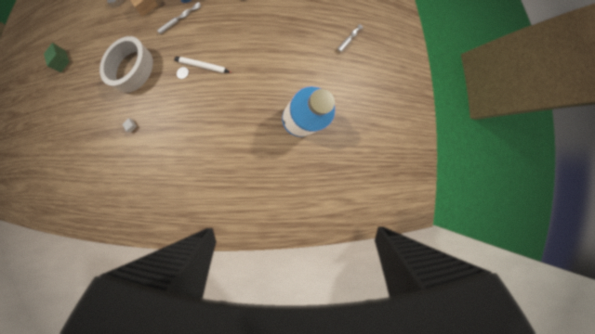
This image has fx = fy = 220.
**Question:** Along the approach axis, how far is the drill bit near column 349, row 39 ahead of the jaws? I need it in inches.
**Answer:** 14.6 inches.

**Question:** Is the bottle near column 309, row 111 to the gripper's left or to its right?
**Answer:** Right.

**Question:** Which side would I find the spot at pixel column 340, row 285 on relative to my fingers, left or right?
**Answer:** Right.

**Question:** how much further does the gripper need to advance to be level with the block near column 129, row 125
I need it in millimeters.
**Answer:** 232 millimeters.

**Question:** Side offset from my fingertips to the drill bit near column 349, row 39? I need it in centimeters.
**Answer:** Right 10.7 centimeters.

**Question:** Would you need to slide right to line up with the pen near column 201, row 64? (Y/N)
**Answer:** N.

